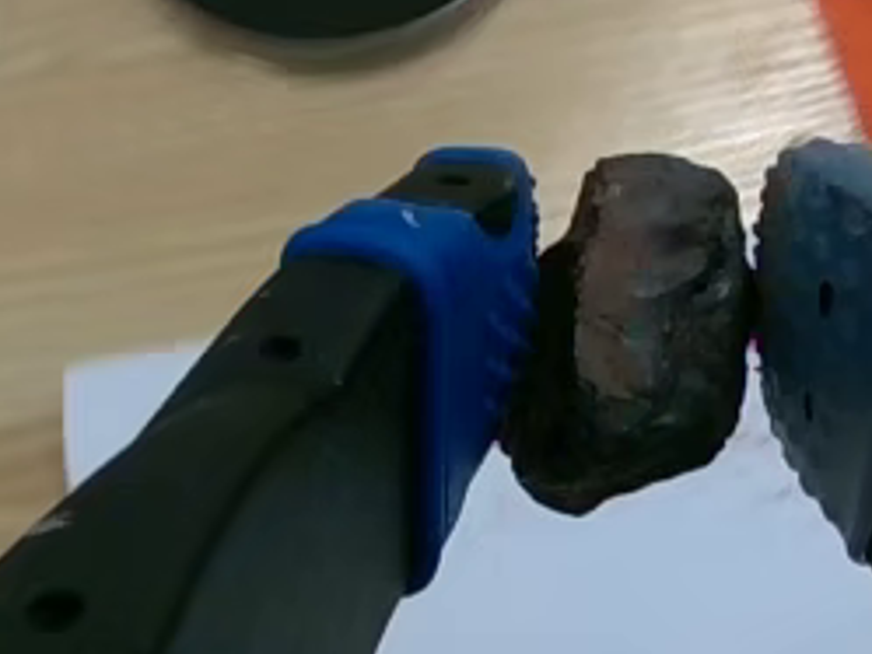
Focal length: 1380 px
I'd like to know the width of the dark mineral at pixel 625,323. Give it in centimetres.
2.1 cm.
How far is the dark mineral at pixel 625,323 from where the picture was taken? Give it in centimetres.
13.5 cm.
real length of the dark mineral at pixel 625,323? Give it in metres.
0.036 m.
